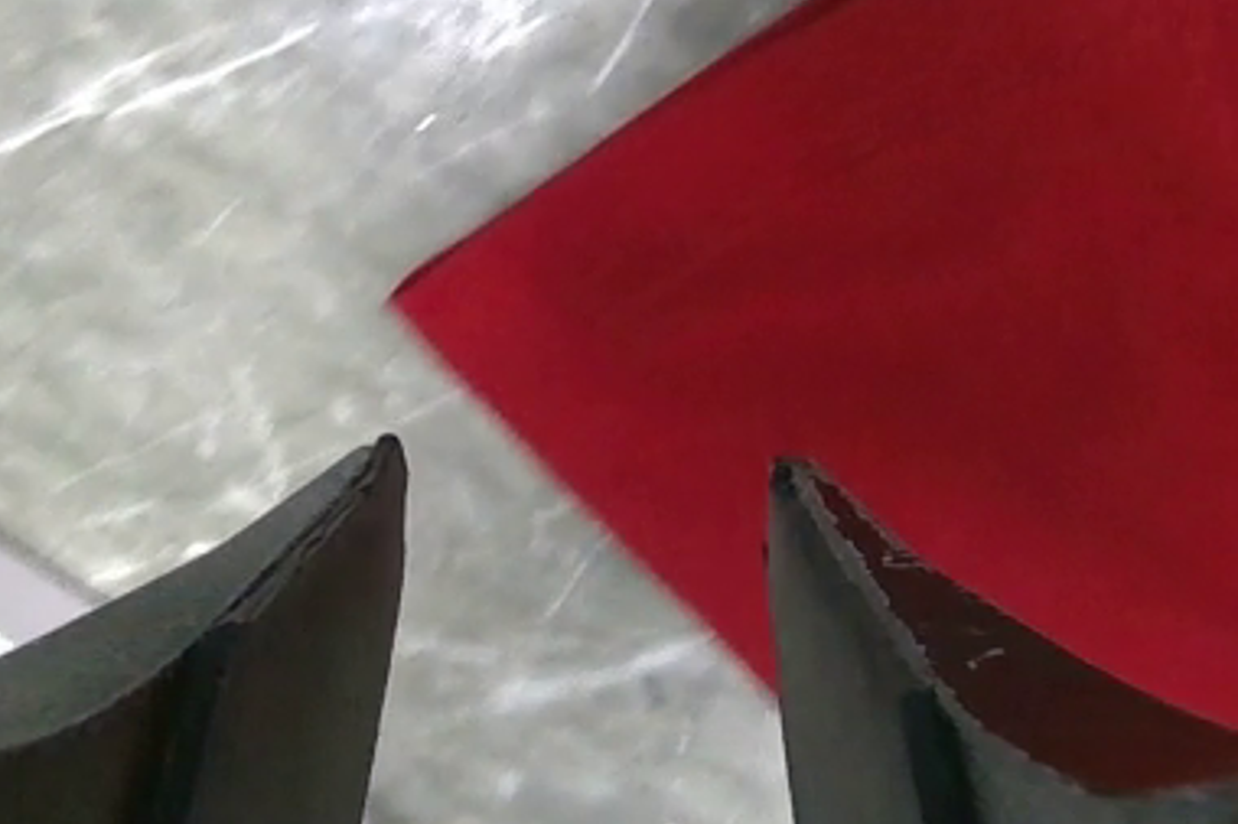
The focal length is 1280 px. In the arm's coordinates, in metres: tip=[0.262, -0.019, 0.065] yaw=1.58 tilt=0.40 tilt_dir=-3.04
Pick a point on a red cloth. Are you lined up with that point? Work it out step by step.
Red cloth: pixel (1194, 229)
Where the gripper would land: (613, 278)
Offset right in the image ≈ 0.085 m
Offset up in the image ≈ 0.012 m
Image right, in the arm's axes = (cos(yaw), sin(yaw)) = (cos(1.58), sin(1.58)) = (-0.009, 1.000)
Image up, in the arm's axes = (-sin(yaw), cos(yaw)) = (-1.000, -0.009)
Move = offset right × image right + offset up × image up = 0.085 × (-0.009, 1.000) + 0.012 × (-1.000, -0.009) = (-0.013, 0.085) m
Goal = tip + move = (0.262, -0.019) + (-0.013, 0.085) = (0.249, 0.066) m
Length of the move = √((-0.013)² + 0.085²) = 0.086 m
Lined up (within 0.02 m)? 0.086 ≥ 0.02, so no
